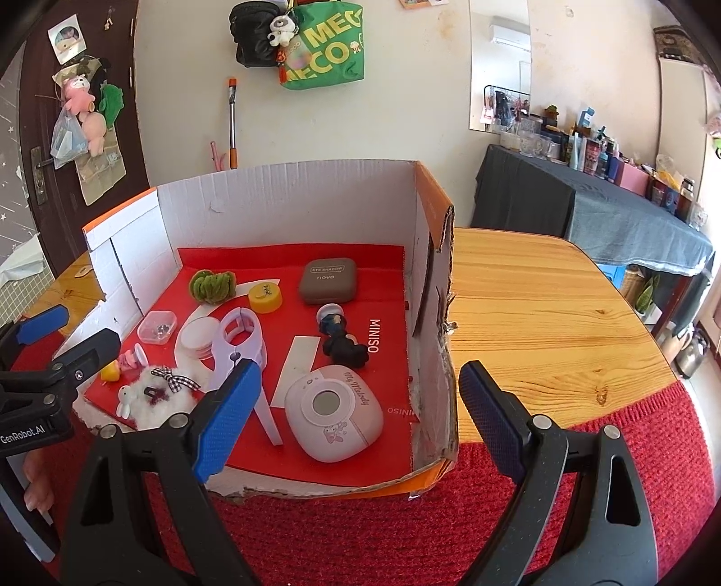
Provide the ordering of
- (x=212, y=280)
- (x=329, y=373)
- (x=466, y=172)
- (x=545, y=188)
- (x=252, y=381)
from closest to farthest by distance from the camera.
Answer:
(x=252, y=381) → (x=329, y=373) → (x=212, y=280) → (x=545, y=188) → (x=466, y=172)

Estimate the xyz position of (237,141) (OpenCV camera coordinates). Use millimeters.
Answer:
(-551, -671, 1051)

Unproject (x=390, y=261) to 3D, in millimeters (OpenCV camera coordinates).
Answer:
(29, -25, 250)

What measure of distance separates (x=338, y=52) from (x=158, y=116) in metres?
1.018

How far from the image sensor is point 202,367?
0.169 metres

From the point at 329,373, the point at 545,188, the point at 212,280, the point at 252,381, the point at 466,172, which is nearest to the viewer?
the point at 252,381

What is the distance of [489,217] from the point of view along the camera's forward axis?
1016mm

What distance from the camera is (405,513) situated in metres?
0.100

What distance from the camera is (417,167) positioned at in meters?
0.194

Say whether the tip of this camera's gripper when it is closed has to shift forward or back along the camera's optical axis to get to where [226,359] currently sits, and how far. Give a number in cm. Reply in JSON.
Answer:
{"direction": "forward", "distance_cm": 2.6}

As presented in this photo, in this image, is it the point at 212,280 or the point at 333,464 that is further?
the point at 212,280

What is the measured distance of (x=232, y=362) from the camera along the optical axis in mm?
153

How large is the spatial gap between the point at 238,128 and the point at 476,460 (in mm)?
1348

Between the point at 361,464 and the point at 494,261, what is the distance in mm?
257

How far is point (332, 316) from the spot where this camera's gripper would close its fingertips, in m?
0.063

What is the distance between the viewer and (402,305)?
0.218m

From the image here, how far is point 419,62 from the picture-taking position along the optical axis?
0.807m

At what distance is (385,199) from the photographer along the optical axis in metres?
0.223

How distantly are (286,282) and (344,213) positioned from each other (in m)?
0.081

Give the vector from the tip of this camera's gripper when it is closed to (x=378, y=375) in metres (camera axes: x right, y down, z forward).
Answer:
(0.011, 0.017, 0.036)

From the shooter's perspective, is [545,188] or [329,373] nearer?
[329,373]

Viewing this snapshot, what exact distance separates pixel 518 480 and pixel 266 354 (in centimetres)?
16.6

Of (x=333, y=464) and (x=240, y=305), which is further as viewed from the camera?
(x=240, y=305)

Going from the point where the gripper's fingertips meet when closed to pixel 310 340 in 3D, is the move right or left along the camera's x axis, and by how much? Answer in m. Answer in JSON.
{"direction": "left", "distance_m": 0.035}

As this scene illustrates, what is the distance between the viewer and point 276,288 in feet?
0.750

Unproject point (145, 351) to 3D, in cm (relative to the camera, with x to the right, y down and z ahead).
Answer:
(-17.6, 5.2, 17.6)

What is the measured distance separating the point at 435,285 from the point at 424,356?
0.147ft
